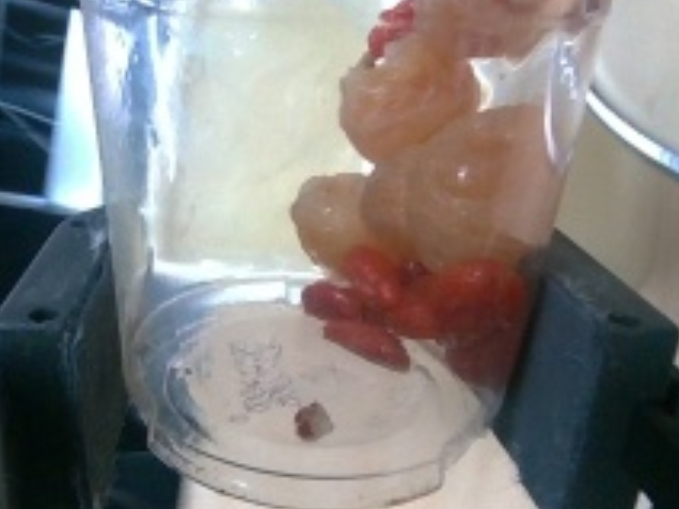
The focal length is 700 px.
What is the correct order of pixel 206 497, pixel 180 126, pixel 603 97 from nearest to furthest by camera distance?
1. pixel 180 126
2. pixel 603 97
3. pixel 206 497

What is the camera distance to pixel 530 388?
9.0cm

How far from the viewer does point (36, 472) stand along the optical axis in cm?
7.5

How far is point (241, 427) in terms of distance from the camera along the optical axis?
7.8cm

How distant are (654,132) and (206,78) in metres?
0.118

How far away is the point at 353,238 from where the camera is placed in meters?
0.072

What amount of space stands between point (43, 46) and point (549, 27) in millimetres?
2071

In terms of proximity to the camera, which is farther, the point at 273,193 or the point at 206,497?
the point at 206,497

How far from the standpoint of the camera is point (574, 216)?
0.278 m

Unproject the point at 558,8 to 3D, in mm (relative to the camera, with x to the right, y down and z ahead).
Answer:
(20, -23, 68)

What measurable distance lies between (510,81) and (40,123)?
2019 mm

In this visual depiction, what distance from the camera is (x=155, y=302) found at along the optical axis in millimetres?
77

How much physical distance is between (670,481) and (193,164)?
5.7cm

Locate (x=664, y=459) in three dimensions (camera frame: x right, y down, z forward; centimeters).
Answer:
(3.2, 2.0, 7.5)

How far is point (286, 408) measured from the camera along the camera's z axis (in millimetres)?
77

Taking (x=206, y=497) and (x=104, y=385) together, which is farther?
(x=206, y=497)

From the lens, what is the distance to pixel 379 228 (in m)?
0.072
